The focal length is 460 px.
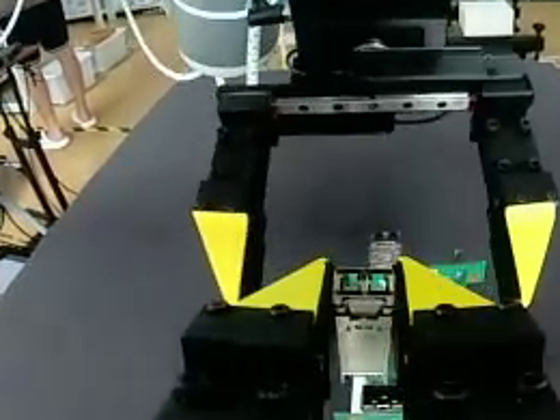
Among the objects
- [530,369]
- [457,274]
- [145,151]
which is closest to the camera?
[530,369]

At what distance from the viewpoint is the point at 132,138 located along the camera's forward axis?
26.40 inches

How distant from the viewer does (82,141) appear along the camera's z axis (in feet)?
7.870

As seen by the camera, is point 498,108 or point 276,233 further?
point 276,233

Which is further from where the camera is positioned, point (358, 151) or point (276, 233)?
point (358, 151)

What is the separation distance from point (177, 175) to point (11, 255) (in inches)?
32.83

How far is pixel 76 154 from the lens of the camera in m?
2.284

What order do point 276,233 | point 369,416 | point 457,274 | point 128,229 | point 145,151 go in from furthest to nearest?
point 145,151 > point 128,229 > point 276,233 > point 457,274 > point 369,416

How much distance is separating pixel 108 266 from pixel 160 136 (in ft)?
0.844

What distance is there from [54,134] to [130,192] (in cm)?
214.2

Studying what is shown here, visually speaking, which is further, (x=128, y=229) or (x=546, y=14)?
(x=546, y=14)

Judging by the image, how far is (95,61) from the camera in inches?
120.03

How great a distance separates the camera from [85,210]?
553 millimetres

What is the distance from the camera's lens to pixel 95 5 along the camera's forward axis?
12.407 feet

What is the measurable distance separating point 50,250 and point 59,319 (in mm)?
116

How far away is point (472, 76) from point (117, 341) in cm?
36.6

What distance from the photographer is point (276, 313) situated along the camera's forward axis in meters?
0.106

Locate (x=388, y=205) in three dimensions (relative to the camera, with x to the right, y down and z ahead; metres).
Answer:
(0.111, -0.003, 0.460)

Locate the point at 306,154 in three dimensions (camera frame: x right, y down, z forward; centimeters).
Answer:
(3.3, -7.0, 56.4)

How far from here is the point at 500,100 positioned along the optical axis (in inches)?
6.08

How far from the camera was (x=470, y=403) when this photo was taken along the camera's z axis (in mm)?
81

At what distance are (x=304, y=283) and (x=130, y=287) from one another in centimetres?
35.7

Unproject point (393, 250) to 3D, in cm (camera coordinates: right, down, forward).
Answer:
(5.1, 2.0, 20.5)
